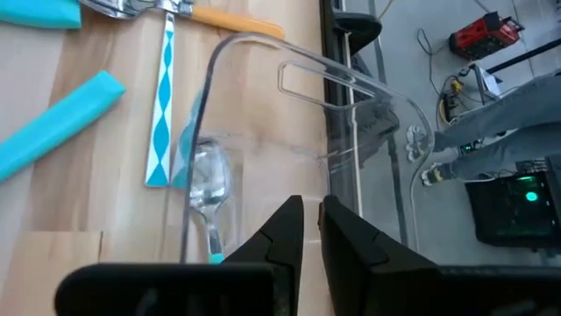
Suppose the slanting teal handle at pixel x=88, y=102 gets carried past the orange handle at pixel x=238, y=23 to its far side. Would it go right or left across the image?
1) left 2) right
2) right
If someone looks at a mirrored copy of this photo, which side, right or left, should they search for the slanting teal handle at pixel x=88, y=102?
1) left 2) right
2) right
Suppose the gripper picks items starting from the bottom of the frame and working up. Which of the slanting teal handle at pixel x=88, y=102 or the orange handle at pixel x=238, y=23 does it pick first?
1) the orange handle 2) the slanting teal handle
2) the slanting teal handle
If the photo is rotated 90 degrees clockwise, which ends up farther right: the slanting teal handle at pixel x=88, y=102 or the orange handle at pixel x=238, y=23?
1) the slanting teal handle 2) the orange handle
2) the orange handle
